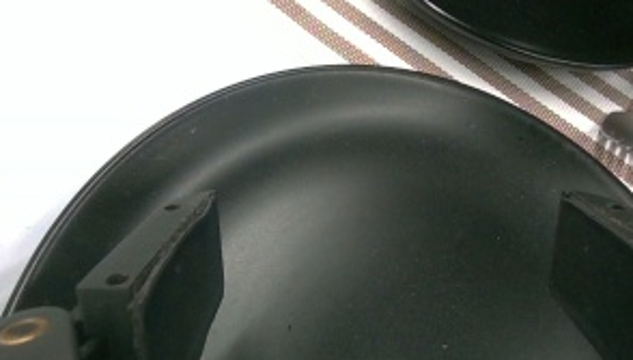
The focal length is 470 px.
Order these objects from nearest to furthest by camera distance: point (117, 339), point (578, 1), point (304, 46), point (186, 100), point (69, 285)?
1. point (117, 339)
2. point (69, 285)
3. point (186, 100)
4. point (304, 46)
5. point (578, 1)

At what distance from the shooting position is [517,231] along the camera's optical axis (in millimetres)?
170

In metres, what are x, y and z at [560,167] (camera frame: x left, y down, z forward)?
(-0.093, -0.005, 0.172)

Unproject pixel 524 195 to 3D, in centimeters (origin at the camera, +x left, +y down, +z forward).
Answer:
(-7.9, 0.6, 17.3)

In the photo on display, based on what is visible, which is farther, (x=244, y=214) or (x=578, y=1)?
(x=578, y=1)

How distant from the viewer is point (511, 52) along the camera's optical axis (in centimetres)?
21.5

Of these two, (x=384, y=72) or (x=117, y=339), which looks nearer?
(x=117, y=339)

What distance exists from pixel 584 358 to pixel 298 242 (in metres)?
0.103

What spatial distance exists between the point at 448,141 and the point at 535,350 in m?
0.080

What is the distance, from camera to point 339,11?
0.807ft

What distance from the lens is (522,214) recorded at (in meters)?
0.172

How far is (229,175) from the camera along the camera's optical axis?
0.164 m

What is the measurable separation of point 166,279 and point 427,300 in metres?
0.104

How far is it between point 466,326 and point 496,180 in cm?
5.8

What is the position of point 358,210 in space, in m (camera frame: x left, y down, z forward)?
(-0.015, 0.011, 0.168)

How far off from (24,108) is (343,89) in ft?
0.416

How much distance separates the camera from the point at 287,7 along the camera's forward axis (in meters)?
0.242

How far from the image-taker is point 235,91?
0.167m

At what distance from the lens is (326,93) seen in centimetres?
17.7

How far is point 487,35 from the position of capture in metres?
0.214

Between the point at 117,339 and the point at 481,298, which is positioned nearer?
the point at 117,339

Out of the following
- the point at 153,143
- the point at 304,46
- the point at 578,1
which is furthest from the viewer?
the point at 578,1

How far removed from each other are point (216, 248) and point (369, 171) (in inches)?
3.56
